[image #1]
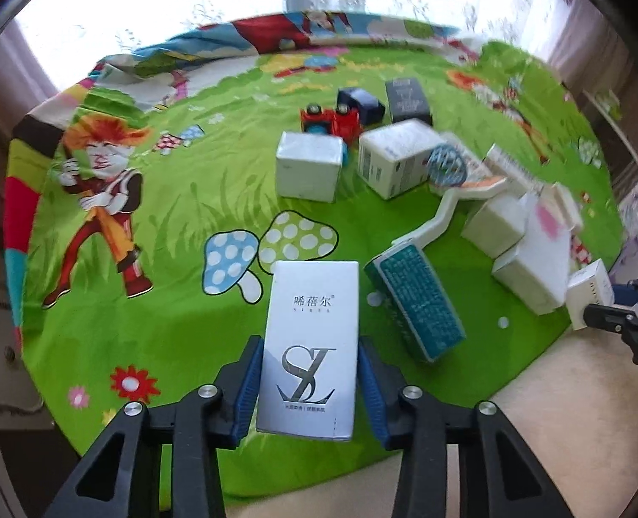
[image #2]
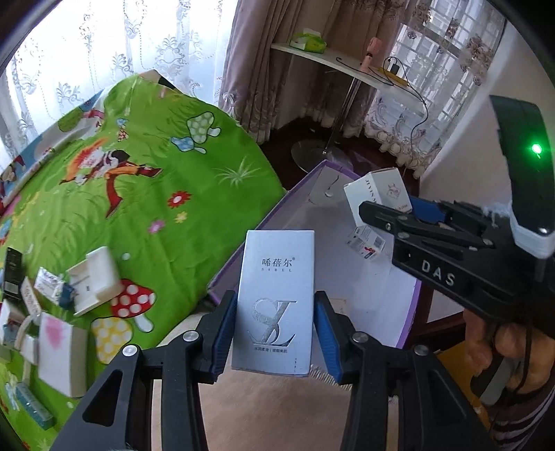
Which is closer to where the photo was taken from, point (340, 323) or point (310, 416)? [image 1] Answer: Point (310, 416).
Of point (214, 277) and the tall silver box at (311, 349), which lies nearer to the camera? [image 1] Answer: The tall silver box at (311, 349).
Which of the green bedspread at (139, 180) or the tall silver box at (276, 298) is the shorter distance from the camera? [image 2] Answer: The tall silver box.
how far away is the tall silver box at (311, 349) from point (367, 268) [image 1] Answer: 67 millimetres.
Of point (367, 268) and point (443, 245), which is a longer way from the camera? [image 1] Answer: Point (443, 245).
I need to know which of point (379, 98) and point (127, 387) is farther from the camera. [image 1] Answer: Point (379, 98).
